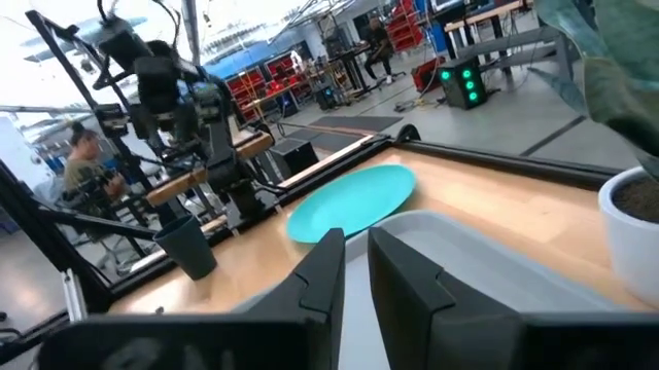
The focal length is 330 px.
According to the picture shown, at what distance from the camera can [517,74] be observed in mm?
3586

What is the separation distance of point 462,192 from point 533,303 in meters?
0.233

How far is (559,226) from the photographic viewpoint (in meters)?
0.350

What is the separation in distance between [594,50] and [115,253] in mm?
3869

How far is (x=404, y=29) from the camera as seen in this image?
201.34 inches

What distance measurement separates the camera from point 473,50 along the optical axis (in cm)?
345.4

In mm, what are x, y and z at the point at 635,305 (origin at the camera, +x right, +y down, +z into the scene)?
(228, 91, 248)

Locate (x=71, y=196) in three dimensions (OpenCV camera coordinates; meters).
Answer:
(-1.337, 0.070, 1.743)

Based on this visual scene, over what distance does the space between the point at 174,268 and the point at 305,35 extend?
517.0 cm

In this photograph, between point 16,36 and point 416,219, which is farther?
point 16,36

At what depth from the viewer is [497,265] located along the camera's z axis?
1.061 feet

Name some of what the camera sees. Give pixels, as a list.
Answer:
- person (83, 154)

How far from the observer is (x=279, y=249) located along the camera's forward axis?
589 mm

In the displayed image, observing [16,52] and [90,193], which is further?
[16,52]

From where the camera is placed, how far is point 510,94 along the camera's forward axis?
10.840 ft

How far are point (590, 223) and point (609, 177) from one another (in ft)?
0.222

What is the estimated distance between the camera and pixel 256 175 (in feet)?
2.512

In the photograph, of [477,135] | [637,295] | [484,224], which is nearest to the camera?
[637,295]
